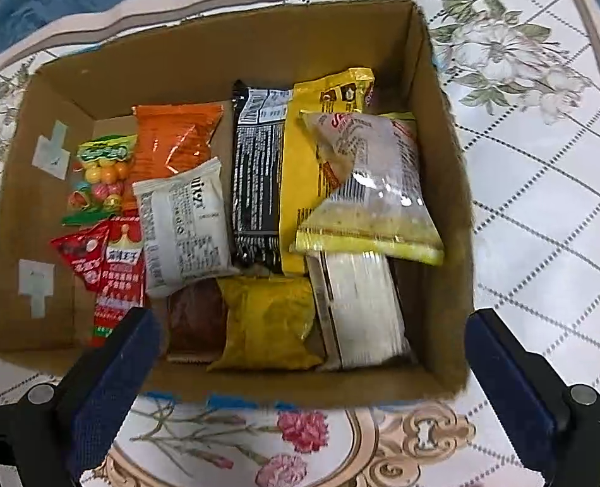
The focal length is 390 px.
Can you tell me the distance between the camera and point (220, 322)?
0.291 meters

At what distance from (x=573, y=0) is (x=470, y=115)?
0.204 m

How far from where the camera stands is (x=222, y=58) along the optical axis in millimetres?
277

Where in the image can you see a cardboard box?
[446,178]

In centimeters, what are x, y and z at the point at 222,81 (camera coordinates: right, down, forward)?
(-6.7, -13.5, 30.4)

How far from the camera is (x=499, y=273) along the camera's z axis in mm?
265

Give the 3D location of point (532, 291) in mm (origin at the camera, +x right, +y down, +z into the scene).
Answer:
(174, 41, 255)

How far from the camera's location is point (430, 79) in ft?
0.714

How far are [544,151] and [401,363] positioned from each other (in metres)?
0.201

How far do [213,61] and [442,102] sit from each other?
180mm

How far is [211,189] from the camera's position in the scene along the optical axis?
0.930 feet

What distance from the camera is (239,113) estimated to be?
29.7 centimetres

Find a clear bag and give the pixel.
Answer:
[371,185]

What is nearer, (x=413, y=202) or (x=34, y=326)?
(x=413, y=202)

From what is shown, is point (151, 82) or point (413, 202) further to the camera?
point (151, 82)

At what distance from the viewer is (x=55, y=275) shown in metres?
0.305

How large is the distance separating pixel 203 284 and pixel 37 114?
0.214 m

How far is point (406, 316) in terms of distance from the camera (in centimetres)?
27.1
